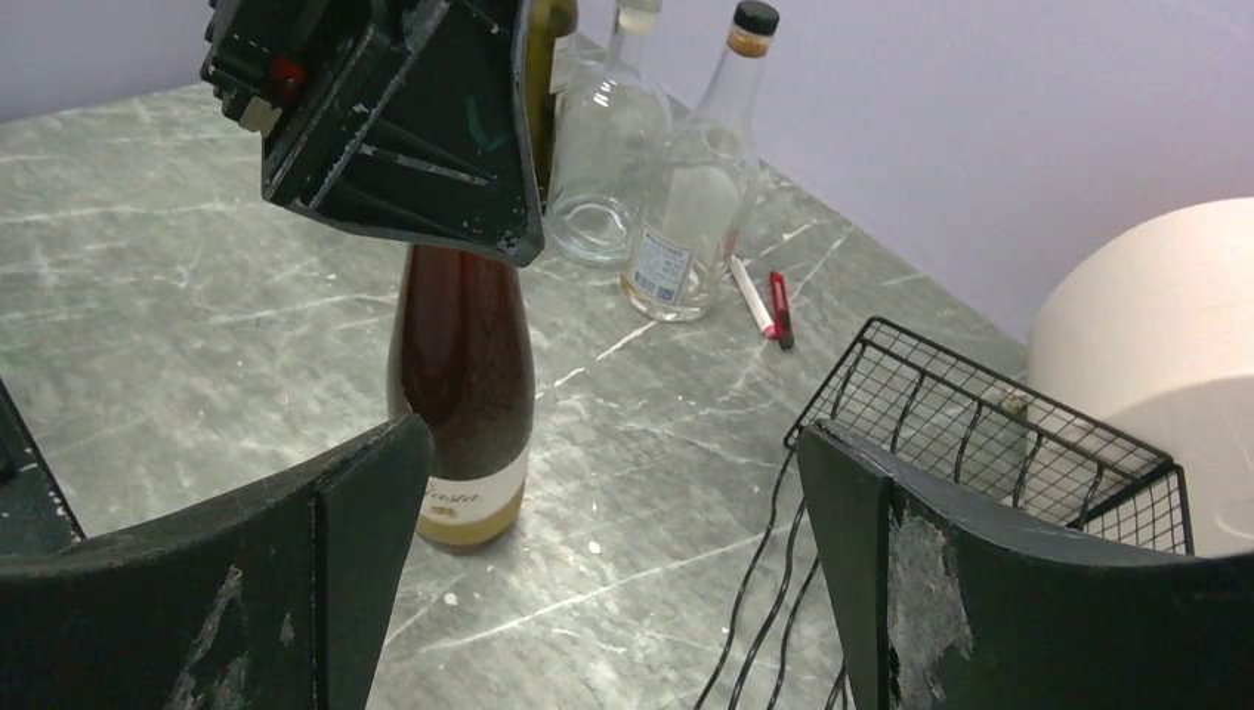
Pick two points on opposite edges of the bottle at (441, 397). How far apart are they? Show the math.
Actual span ≈ 6.7 cm
Endpoints: (389, 397), (534, 397)
Span in pixels = 534 − 389 = 145 px
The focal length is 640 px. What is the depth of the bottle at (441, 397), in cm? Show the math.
Distance = focal length × actual span / span in pixels = 640 × 6.7 / 145 = 29.6 cm
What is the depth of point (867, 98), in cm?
65.7
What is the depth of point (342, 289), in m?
0.517
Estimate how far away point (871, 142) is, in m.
0.673
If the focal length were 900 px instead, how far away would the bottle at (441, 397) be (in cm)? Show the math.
Distance = focal length × actual span / span in pixels = 900 × 6.7 / 145 = 41.6 cm
